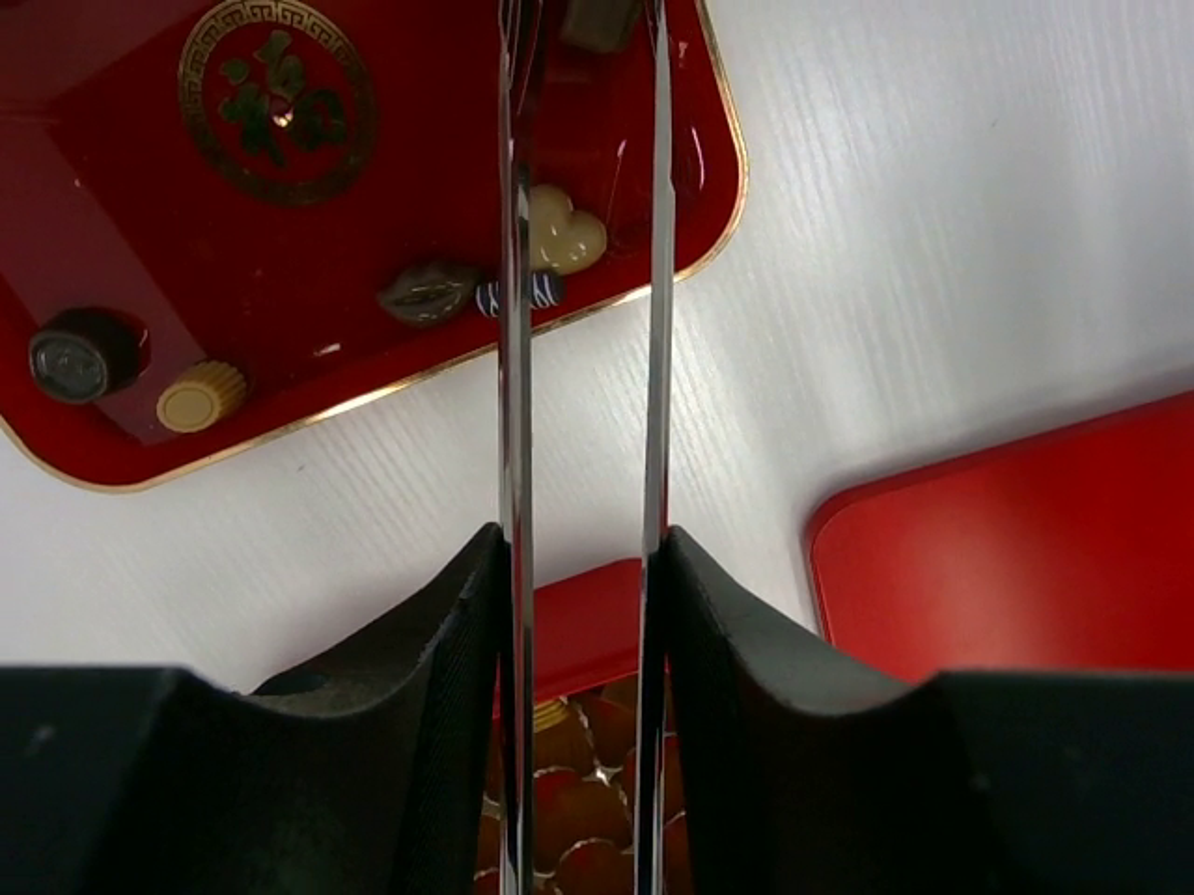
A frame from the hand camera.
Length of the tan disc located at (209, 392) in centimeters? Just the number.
2.7
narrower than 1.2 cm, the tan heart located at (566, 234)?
No.
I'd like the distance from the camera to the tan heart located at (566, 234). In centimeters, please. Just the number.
21.6
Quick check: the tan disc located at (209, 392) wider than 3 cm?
No.
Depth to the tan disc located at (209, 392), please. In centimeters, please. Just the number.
22.5
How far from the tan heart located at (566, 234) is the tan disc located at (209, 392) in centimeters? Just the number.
12.0
